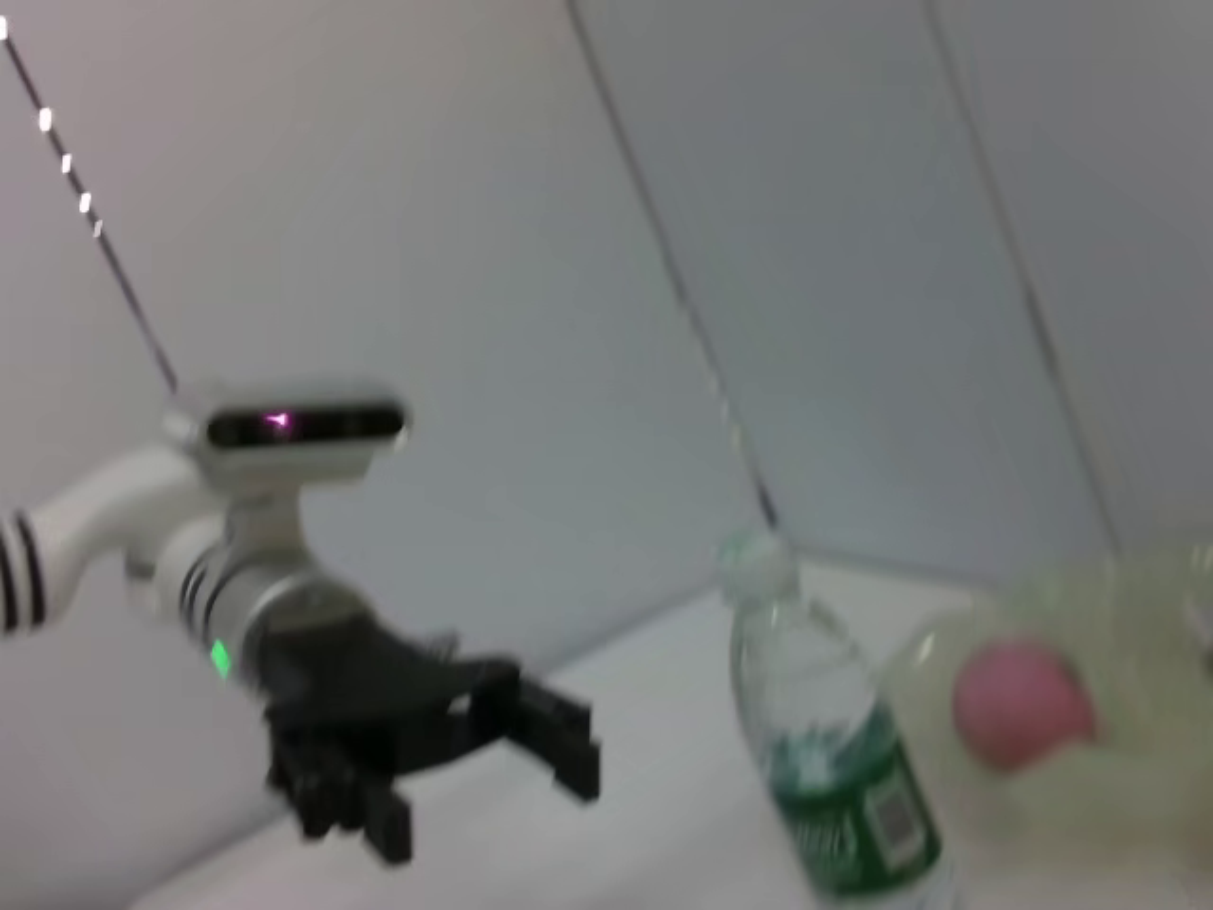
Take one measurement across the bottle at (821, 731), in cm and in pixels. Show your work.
Actual span ≈ 5.6 cm
Edges: (755, 759), (886, 705)
Span in the image = √((886 − 755)² + (759 − 705)²) = 142 px
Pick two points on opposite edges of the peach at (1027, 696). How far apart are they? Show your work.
Actual span ≈ 5.7 cm
Edges: (958, 728), (1074, 676)
Span in the image = √((1074 − 958)² + (728 − 676)²) = 127 px
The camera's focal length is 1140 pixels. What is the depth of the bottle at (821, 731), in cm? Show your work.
Distance = focal length × actual span ÷ span in the image = 1140 × 5.6 ÷ 142 = 45.0 cm
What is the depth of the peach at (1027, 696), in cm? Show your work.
Distance = focal length × actual span ÷ span in the image = 1140 × 5.7 ÷ 127 = 51.2 cm
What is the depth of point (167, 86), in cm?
83.4
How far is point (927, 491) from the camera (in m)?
0.780
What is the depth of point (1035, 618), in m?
0.602
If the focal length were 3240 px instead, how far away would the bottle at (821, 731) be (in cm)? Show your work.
Distance = focal length × actual span ÷ span in the image = 3240 × 5.6 ÷ 142 = 127.8 cm
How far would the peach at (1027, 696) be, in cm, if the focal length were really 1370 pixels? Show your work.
Distance = focal length × actual span ÷ span in the image = 1370 × 5.7 ÷ 127 = 61.5 cm
